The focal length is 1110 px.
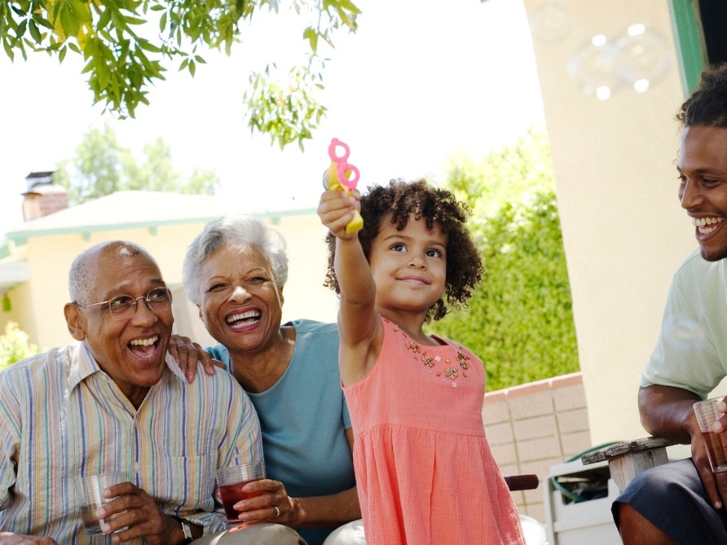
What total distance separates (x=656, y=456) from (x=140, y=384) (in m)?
1.42

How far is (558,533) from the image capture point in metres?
4.34

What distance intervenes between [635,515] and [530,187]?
6.74 meters

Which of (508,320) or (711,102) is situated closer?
(711,102)

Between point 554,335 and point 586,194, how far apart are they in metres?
3.24

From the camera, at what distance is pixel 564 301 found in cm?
868

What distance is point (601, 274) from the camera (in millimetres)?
5623

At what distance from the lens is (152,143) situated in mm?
50038

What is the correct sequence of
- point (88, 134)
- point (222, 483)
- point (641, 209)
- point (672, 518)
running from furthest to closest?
point (88, 134)
point (641, 209)
point (222, 483)
point (672, 518)

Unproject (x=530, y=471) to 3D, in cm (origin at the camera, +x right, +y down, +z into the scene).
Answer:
(108, 128, 709)

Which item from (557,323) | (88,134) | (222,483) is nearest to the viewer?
(222,483)

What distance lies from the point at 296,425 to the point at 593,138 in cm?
284

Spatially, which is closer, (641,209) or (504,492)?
(504,492)

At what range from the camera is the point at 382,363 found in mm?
2844

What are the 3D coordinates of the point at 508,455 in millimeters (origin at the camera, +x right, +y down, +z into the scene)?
(957, 1213, 7290)

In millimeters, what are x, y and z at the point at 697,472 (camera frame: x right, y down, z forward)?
(804, 483, 2640)

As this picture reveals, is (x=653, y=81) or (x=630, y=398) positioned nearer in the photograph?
(x=653, y=81)

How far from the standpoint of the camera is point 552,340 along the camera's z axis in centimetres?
875

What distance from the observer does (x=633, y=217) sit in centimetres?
537

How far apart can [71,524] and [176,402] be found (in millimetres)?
440

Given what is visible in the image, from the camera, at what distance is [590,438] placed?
21.8 feet

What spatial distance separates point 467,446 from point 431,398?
0.16 metres

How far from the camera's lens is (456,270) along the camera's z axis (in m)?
3.52
